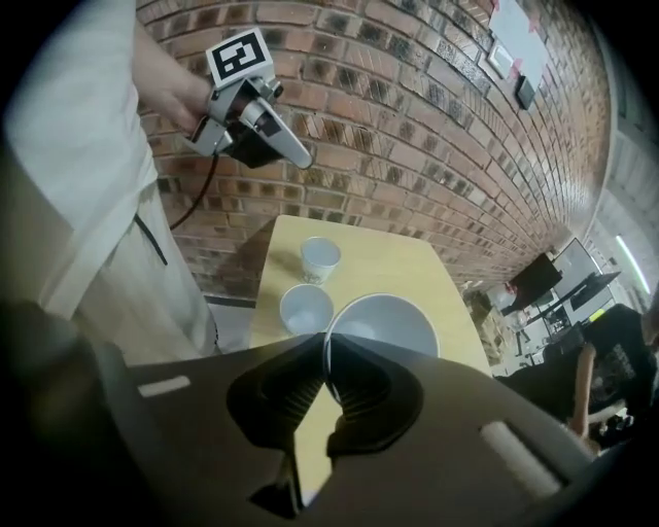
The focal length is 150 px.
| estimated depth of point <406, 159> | 35.9 cm |
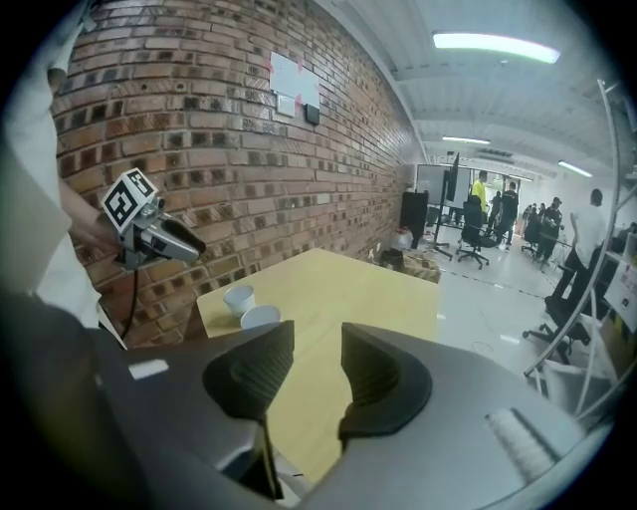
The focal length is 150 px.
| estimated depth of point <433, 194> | 250.8 cm |
